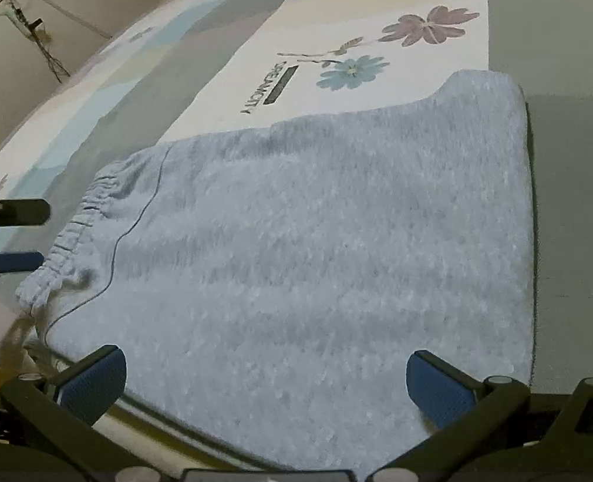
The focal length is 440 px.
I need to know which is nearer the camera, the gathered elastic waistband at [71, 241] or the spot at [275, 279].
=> The spot at [275, 279]
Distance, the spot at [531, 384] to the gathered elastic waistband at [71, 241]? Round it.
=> 13 in
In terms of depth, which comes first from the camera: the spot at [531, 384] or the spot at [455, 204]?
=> The spot at [531, 384]
